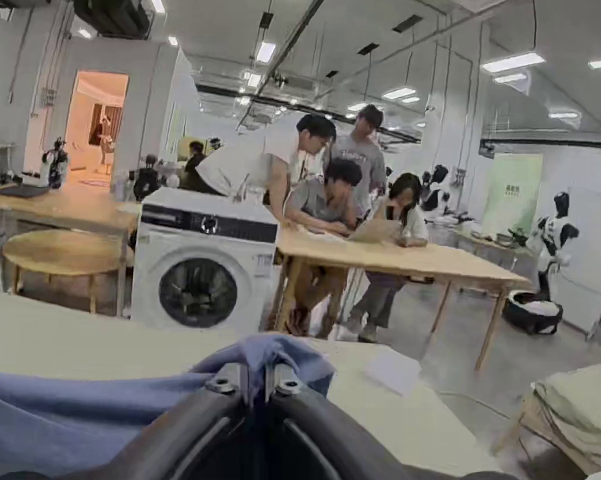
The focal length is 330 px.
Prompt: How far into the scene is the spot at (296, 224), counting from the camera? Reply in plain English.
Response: Looks like 2.0 m.

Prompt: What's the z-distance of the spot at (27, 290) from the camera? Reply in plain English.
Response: I'd estimate 1.6 m.

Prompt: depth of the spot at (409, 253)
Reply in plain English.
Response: Roughly 1.9 m.

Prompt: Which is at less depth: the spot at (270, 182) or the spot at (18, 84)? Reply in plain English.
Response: Going with the spot at (270, 182).

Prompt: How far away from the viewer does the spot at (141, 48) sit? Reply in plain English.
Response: Somewhere near 4.8 m.

